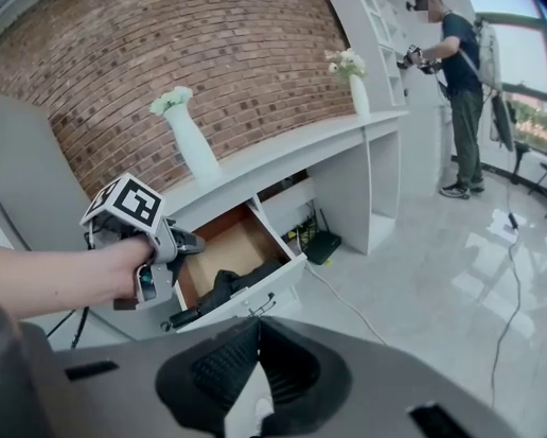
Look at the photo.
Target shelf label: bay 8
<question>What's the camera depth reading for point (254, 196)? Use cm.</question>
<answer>44.3 centimeters.</answer>
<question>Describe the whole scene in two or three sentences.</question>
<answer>A hand wearing a gripper device with a black-and-white marker reaches toward an open drawer in a white desk, with dark items inside it. Two white vases of flowers stand on top in front of a brick wall. On the right, a person in a dark top and green trousers stands on a shiny pale floor near a window.</answer>
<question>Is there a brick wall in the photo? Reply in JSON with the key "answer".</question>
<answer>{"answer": "yes"}</answer>
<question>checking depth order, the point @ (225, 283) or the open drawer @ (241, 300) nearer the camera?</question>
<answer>The open drawer.</answer>
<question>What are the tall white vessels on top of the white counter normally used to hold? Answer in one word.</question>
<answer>Flowers</answer>
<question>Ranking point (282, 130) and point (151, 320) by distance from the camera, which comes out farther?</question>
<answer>Point (282, 130).</answer>
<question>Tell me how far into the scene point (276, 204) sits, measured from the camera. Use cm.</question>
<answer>98.4 centimeters.</answer>
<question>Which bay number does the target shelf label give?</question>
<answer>The target shelf label gives bay 8.</answer>
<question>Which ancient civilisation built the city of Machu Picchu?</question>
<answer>Machu Picchu was built by the Inca civilisation.</answer>
